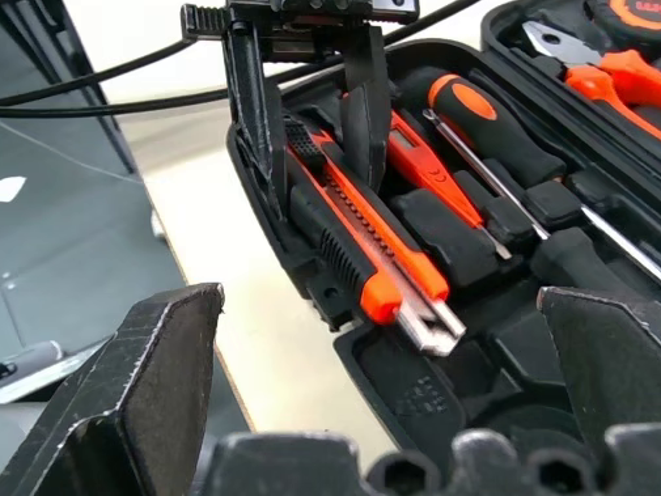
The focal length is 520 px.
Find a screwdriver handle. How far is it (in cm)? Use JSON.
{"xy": [494, 134], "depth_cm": 23.8}
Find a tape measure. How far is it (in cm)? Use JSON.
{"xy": [648, 16], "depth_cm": 27.5}
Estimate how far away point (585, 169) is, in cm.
22.4
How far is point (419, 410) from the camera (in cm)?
17.0
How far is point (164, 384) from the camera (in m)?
0.070
